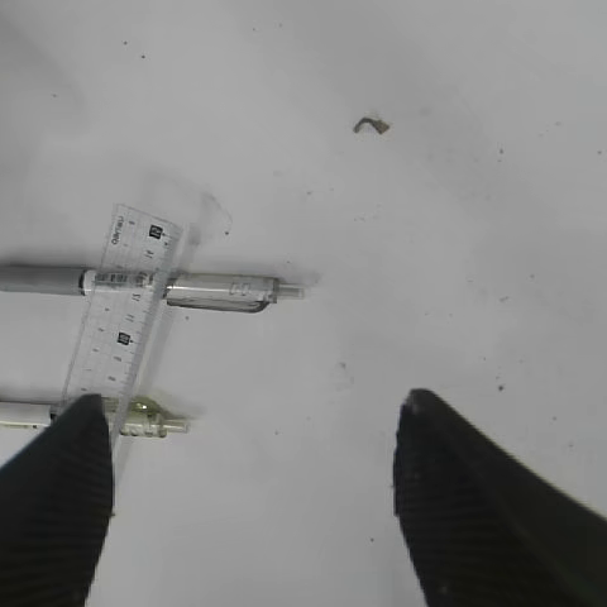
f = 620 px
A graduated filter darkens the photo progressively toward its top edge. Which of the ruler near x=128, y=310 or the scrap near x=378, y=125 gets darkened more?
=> The scrap.
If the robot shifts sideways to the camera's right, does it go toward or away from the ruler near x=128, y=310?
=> Away from.
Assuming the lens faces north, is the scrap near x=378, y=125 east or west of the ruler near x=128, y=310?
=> East.
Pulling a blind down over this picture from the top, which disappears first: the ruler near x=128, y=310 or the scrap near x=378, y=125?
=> The scrap.
